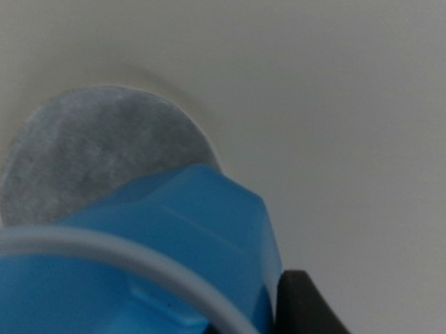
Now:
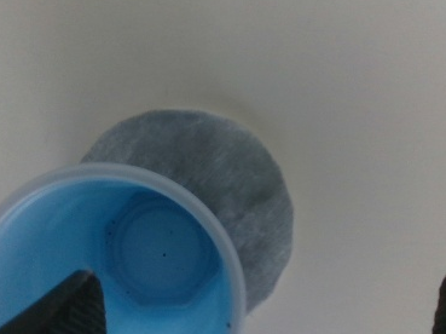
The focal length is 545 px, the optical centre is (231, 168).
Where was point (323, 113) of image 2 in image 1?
[243, 79]
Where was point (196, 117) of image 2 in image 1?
[117, 94]
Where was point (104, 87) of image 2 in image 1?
[26, 71]
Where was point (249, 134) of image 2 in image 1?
[171, 107]
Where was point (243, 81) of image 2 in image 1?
[162, 54]
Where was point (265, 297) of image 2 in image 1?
hidden
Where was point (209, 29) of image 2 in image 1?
[124, 4]
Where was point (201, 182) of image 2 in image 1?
[127, 157]
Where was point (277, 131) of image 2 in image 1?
[199, 101]
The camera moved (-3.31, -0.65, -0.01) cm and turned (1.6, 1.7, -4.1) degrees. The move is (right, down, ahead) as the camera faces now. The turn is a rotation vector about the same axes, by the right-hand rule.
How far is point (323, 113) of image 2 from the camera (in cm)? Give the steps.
Match in image 1: (243, 79)
Lens distortion: small
Corrected for the turn = (243, 79) rotated by (-1.6, -1.7, 4.1) degrees = (233, 95)
Parallax in x = 233 − 323 = -90 px
Pixels from centre = 233 − 231 = 2 px
Depth = (focal length × move right − pixels from centre × move ahead) / parallax = (545 × (-3.31) − 2 × (-0.01)) / (-90) = (-1803.95 − (-0.02)) / (-90) = -1803.93 / (-90) = 20.0 cm
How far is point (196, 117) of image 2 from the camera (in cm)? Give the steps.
Match in image 1: (117, 94)
Lens distortion: small
Corrected for the turn = (117, 94) rotated by (-1.6, -1.7, 4.1) degrees = (106, 100)
Parallax in x = 106 − 196 = -90 px
Pixels from centre = 106 − 231 = -125 px
Depth = (focal length × move right − pixels from centre × move ahead) / parallax = (545 × (-3.31) − (-125) × (-0.01)) / (-90) = (-1803.95 − 1.25) / (-90) = -1805.2 / (-90) = 20.1 cm
